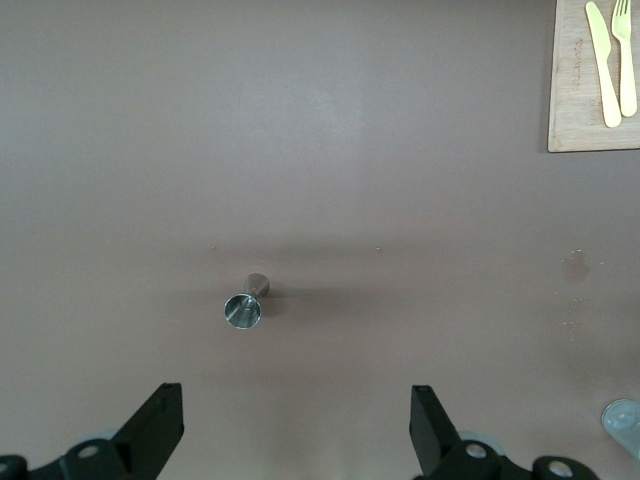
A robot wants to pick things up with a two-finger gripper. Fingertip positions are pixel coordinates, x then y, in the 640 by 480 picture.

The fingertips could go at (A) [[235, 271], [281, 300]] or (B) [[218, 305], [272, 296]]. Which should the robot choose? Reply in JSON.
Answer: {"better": "B", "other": "slips"}

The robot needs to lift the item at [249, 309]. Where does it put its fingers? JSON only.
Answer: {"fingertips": [[223, 294], [268, 314]]}

